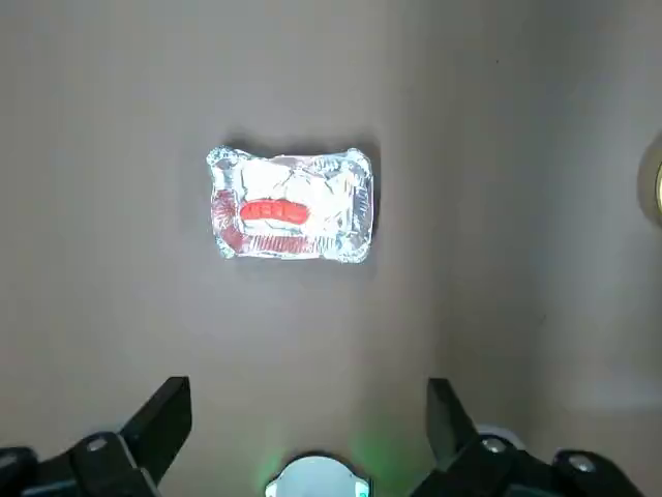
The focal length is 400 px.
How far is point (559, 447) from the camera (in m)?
0.708
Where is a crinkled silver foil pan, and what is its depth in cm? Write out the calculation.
Pixel: (348, 201)
Edge pixels: (211, 204), (373, 206)
Size in pixels = √((373 − 211)² + (206 − 204)²) = 162 px
Physical size ≈ 22.7 cm
Distance from the camera = focal length × physical size ÷ size in pixels = 400 × 22.7 ÷ 162 = 56.0 cm
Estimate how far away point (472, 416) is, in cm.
69.4
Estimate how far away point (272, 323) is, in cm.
65.3
